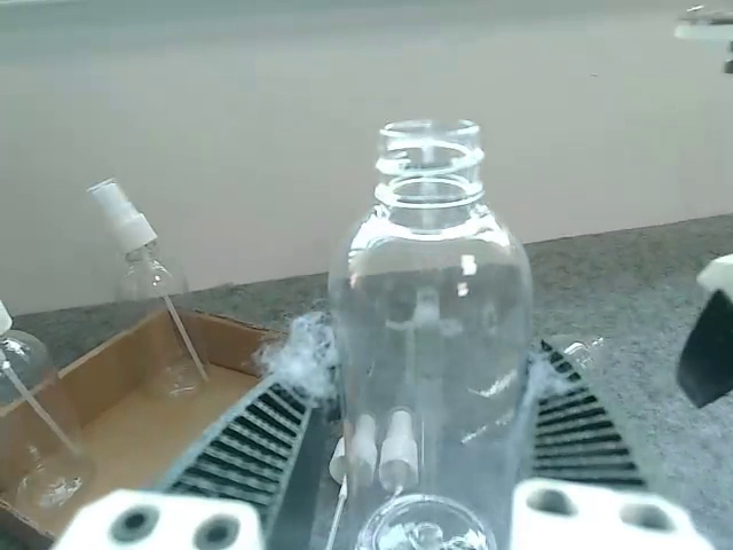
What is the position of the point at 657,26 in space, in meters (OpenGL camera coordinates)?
(0.250, 0.211, -0.442)

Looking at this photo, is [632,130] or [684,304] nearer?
[684,304]

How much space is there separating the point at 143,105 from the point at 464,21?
26.0 cm

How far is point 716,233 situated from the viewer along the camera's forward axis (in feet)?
1.664

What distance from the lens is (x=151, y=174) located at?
0.423 meters

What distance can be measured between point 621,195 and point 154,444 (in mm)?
462

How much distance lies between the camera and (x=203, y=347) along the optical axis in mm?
360

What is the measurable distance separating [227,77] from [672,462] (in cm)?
38.9

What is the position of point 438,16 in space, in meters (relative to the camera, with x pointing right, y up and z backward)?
(0.057, 0.202, -0.408)

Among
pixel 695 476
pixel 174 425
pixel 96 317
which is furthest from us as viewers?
pixel 96 317

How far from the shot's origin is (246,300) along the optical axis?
1.481 ft

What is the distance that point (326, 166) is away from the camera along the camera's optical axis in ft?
1.461

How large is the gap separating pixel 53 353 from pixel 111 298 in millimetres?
74

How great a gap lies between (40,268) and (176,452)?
243 mm

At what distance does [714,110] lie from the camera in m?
0.488

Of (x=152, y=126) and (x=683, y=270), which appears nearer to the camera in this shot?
(x=152, y=126)

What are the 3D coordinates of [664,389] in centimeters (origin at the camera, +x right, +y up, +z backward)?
(18.4, -7.1, -31.9)

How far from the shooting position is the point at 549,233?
0.513 metres

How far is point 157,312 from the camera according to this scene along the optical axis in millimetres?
320

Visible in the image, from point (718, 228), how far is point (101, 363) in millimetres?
559

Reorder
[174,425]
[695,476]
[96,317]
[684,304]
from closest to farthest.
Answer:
[695,476], [174,425], [684,304], [96,317]

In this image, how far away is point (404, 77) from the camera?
424 millimetres

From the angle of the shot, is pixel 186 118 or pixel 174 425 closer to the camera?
pixel 174 425
